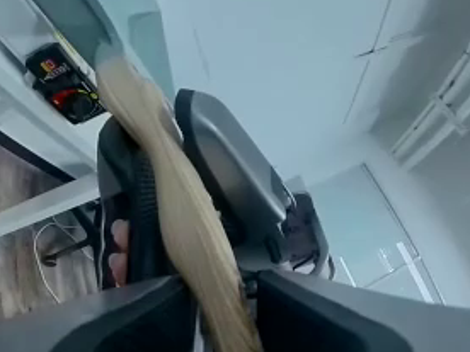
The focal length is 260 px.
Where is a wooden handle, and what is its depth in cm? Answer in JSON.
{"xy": [194, 240], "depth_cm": 9.9}
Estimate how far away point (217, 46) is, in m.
1.076
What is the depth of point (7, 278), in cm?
82.4
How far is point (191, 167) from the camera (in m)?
0.110
